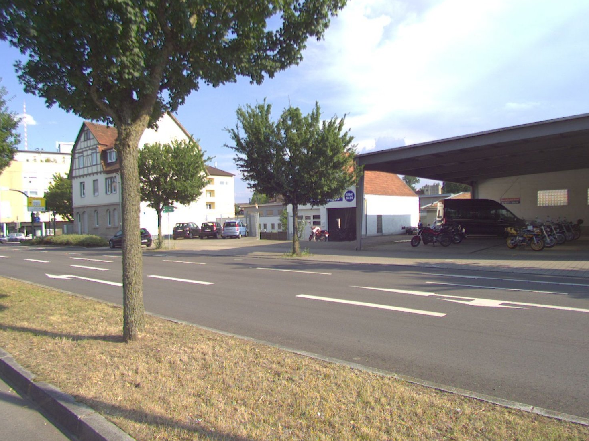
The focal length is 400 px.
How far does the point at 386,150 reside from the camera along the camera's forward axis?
19.6 meters

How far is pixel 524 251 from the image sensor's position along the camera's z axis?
17.9m

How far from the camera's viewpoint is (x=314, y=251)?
2171 centimetres

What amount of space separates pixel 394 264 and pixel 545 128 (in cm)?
785

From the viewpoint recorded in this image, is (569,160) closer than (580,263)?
No

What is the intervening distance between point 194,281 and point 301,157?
8.66 meters

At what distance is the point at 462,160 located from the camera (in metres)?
21.4

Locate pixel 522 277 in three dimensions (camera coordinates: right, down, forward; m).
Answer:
(6.26, 1.52, 11.19)

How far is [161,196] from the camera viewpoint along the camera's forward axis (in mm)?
28617

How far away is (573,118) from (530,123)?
1.36 meters

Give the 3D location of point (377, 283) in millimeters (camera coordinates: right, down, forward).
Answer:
(2115, 1563, 10279)

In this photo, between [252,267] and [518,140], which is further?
[518,140]

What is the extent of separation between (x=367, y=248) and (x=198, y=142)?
43.6 ft

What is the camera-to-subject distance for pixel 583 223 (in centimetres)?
3088

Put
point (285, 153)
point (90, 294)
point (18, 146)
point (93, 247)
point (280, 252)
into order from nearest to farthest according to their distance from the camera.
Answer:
point (90, 294) < point (18, 146) < point (285, 153) < point (280, 252) < point (93, 247)

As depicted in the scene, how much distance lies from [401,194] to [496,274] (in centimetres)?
2748

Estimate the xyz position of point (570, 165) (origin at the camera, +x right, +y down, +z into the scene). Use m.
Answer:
(19.17, -3.69, 28.52)

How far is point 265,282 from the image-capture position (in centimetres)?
1078

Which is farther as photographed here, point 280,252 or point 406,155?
point 280,252

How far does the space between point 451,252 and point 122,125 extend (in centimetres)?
1733

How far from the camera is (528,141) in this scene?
64.3ft

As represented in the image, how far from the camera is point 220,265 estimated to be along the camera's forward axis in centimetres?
1622

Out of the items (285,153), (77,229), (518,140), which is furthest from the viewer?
(77,229)
